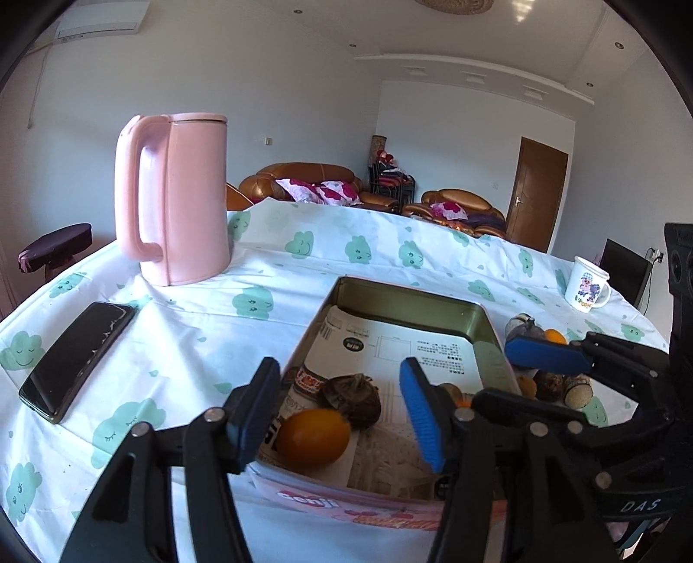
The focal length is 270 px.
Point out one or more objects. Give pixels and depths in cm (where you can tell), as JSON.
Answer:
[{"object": "dark brown fruit", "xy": [353, 401], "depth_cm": 15.2}, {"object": "pink kettle", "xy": [180, 202], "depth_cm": 25.6}, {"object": "white printed mug", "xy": [587, 284]}, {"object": "tablecloth", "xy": [182, 347], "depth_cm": 19.1}, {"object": "black phone", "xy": [78, 360]}, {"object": "pink tin tray", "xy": [490, 329], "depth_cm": 20.6}]

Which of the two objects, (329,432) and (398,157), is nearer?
(329,432)

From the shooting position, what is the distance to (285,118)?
2556mm

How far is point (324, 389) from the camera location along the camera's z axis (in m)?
0.161

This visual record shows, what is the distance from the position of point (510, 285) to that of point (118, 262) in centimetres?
65.9

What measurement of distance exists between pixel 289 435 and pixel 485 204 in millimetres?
4247

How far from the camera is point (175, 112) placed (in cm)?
151.4

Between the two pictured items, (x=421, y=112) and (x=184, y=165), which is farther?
(x=421, y=112)

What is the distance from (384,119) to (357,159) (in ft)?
3.528

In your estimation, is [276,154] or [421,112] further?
[421,112]

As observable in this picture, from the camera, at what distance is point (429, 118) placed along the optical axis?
3.627 meters

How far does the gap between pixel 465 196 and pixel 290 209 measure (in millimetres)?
3953

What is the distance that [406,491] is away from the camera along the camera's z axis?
4.64 inches

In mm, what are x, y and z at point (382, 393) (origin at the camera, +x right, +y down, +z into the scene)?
(32, 73, 187)

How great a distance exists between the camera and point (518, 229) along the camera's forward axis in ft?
11.601

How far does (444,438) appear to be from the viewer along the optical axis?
6.6cm

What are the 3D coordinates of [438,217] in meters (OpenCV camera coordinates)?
(1.335, -1.069, 3.290)

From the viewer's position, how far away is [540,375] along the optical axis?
19.1cm
